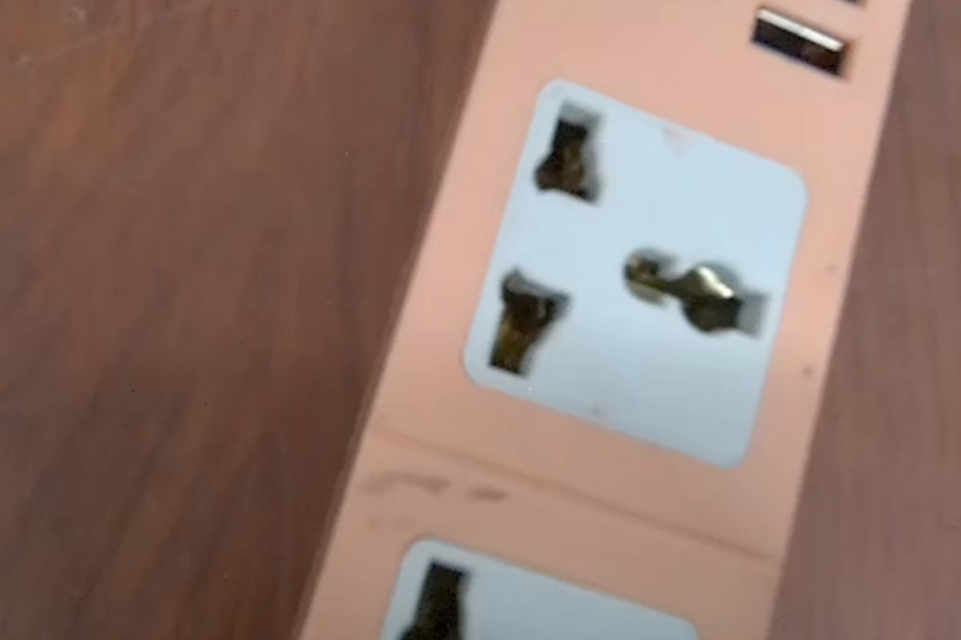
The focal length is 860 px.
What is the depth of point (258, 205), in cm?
11.9
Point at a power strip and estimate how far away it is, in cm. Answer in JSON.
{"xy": [630, 313], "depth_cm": 9.7}
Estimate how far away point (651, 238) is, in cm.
9.8
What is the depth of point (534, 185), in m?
0.10
